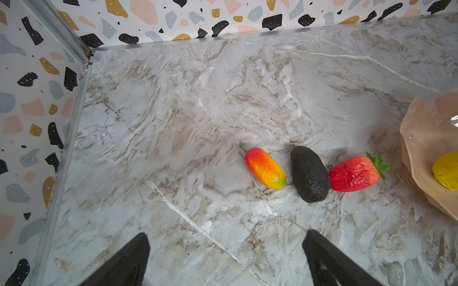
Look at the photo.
quick check: the red strawberry left or right of the tool tip
[A] right
[B] left
Answer: A
Tell me the distance between the camera and the red strawberry.
[A] 257 millimetres
[B] 501 millimetres
[C] 976 millimetres
[D] 132 millimetres
Answer: A
